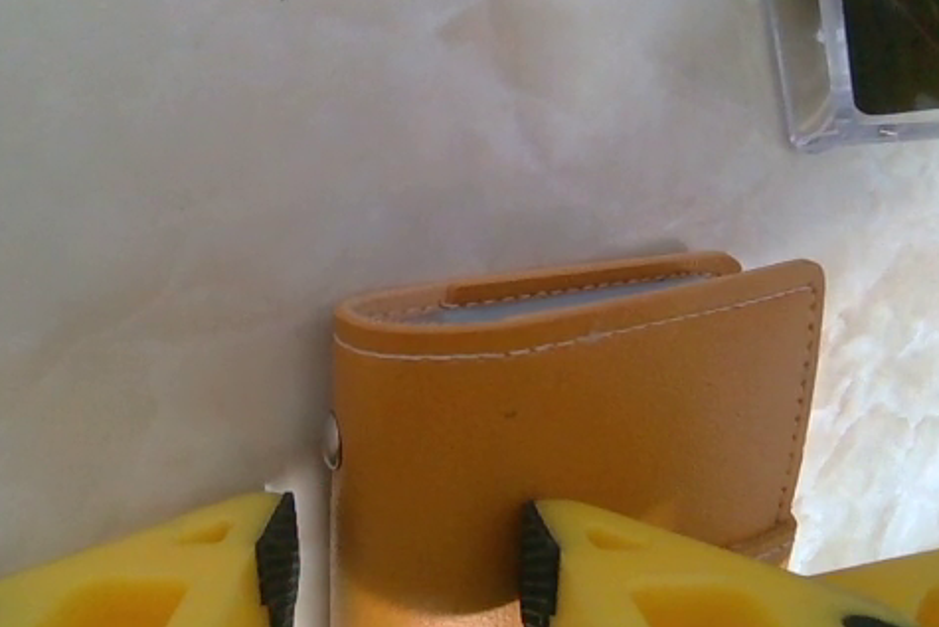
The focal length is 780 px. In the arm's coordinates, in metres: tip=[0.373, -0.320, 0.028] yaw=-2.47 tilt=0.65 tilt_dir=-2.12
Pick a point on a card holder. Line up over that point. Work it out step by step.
Card holder: at (574, 402)
Spot straight below the gripper: (408, 533)
Gap right in the picture: about 0.015 m
Gap up in the picture: about 0.017 m
Picture right, in the arm's axes = (cos(yaw), sin(yaw)) = (cos(-2.47), sin(-2.47)) = (-0.783, -0.622)
Picture up, in the arm's axes = (-sin(yaw), cos(yaw)) = (0.622, -0.783)
Move = gap right * picture right + gap up * picture up = 0.015 * (-0.783, -0.622) + 0.017 * (0.622, -0.783) = (-0.001, -0.023) m
Target = tip + move = (0.373, -0.320) + (-0.001, -0.023) = (0.372, -0.343) m
Length of the move = sqrt((-0.001)^2 + (-0.023)^2) = 0.023 m
Already lined up (within 0.02 m)? 0.023 >= 0.02, so no
